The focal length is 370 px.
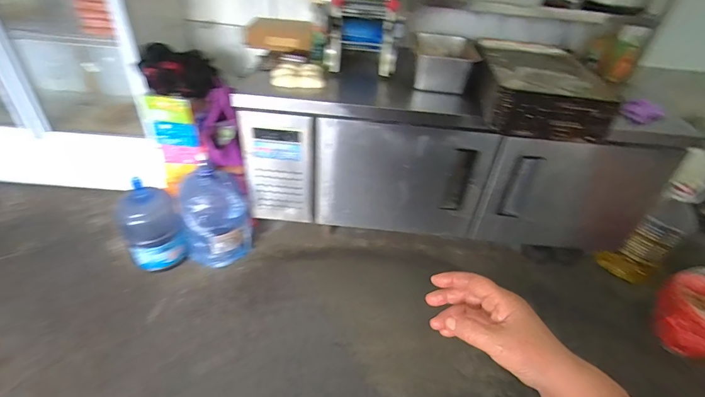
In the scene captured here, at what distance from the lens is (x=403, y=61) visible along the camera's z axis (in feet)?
4.96

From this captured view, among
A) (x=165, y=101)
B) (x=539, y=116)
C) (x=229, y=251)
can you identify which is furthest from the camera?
(x=229, y=251)

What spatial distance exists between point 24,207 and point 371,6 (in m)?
2.13

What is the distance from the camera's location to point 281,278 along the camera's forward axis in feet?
5.75

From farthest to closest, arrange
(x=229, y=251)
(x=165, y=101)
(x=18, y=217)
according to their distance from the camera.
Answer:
1. (x=18, y=217)
2. (x=229, y=251)
3. (x=165, y=101)

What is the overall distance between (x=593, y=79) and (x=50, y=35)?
2.54 metres

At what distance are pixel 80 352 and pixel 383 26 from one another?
5.663ft

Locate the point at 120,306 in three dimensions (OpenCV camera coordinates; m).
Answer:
(-0.980, 0.456, 1.562)

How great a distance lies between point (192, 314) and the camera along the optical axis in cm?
151.7

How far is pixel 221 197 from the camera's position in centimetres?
154.2

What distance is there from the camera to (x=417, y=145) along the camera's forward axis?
152.5 cm

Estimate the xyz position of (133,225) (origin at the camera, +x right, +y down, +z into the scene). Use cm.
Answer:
(-88.6, 10.8, 149.7)

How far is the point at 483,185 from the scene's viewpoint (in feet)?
5.24

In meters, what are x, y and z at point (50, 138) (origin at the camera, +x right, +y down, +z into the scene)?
(-1.509, -0.297, 1.843)

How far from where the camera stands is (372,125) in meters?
1.47

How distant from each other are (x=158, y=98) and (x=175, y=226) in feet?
1.83

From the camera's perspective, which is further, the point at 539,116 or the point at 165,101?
the point at 165,101

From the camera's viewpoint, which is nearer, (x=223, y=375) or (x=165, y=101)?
(x=223, y=375)

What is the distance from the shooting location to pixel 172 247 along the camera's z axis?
64.99 inches

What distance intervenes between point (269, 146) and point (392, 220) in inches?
27.37

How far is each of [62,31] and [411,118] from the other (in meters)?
1.91

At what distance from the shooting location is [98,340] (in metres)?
1.43

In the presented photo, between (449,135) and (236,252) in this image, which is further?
(236,252)
